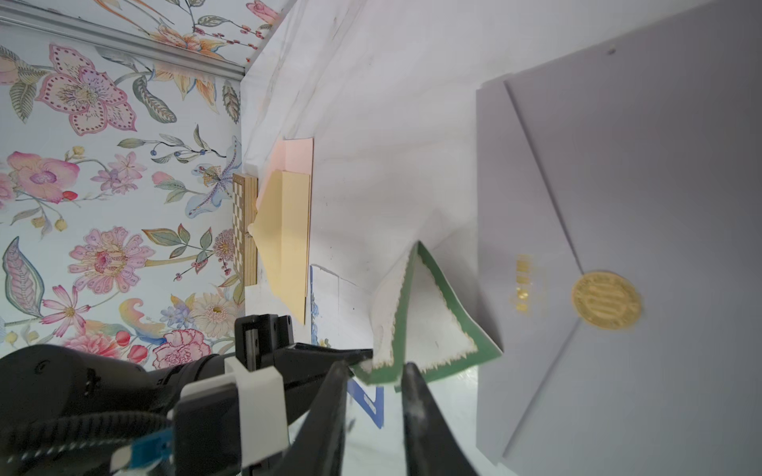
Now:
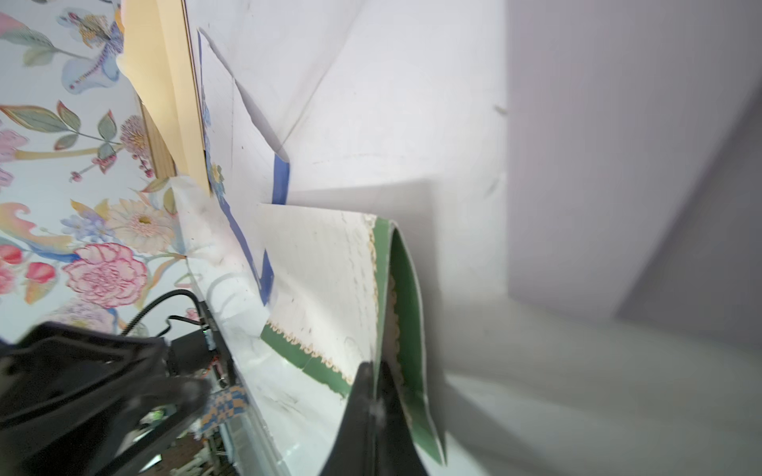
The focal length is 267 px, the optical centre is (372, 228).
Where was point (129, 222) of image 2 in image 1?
[206, 311]
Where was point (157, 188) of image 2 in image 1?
[230, 283]
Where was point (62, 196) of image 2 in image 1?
[166, 292]
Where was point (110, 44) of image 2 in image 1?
[219, 183]
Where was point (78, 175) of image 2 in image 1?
[179, 276]
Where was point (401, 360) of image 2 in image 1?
moved
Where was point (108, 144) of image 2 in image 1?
[204, 251]
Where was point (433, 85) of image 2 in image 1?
[465, 380]
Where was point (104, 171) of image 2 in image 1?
[197, 272]
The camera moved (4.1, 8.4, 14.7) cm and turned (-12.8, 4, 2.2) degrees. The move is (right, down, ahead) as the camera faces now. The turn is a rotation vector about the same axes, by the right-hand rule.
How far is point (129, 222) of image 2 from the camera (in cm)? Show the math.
Same point in image 1: (206, 311)
Lens distortion: small
Without the rotation = (206, 311) rotated by (12.8, -4, -2.2) degrees = (190, 258)
Disparity in x = 190 - 129 = 61 px
Pixels from centre = 190 - 372 = -182 px
Depth = (focal length · move right - pixels from centre · move ahead) / disparity = (267 · 4.1 - (-182) · 14.7) / 61 = (1094.7 - (-2675.4)) / 61 = 3770.1 / 61 = 61.8 cm
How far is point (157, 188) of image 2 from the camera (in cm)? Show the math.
Same point in image 1: (230, 283)
Lens distortion: small
Without the rotation = (230, 283) rotated by (12.8, -4, -2.2) degrees = (210, 229)
Disparity in x = 210 - 157 = 53 px
Pixels from centre = 210 - 372 = -162 px
Depth = (focal length · move right - pixels from centre · move ahead) / disparity = (267 · 4.1 - (-162) · 14.7) / 53 = (1094.7 - (-2381.4)) / 53 = 3476.1 / 53 = 65.6 cm
